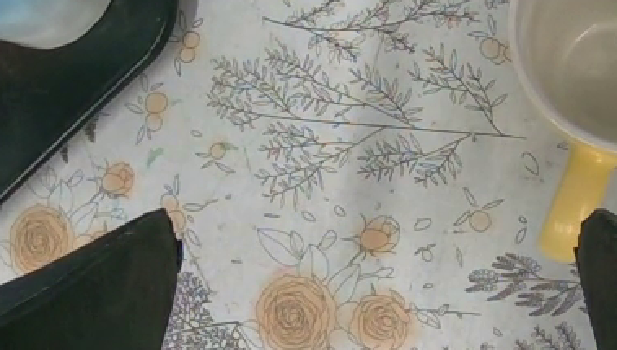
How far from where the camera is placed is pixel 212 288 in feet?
1.16

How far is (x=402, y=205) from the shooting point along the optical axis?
1.049 feet

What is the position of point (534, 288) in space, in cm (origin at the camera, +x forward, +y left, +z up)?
(29.8, -9.8, -4.9)

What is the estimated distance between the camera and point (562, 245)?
0.21 metres

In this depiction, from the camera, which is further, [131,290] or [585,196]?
[585,196]

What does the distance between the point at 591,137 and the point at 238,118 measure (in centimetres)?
19.2

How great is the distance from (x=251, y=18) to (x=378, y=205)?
0.11 meters

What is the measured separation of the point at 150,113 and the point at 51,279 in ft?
0.88

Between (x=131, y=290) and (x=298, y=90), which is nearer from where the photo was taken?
(x=131, y=290)

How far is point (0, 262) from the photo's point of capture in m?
0.40

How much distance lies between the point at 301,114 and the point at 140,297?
215 millimetres

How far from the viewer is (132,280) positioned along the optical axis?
0.13 metres

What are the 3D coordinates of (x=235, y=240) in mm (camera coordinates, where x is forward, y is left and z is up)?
(349, 34, -31)

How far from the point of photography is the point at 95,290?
112mm

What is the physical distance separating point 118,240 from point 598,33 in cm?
23.9

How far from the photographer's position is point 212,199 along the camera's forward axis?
0.35 metres

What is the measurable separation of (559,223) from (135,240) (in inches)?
5.26

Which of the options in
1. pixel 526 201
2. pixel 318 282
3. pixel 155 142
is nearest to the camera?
pixel 526 201

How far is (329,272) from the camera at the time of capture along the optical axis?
0.33 meters

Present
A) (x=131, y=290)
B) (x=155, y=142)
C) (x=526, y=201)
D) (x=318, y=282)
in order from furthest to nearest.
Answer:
(x=155, y=142) > (x=318, y=282) > (x=526, y=201) > (x=131, y=290)

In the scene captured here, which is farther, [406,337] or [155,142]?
[155,142]

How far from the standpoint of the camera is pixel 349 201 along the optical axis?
1.079 ft

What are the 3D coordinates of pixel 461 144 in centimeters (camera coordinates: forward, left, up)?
(31.1, -6.9, 1.4)
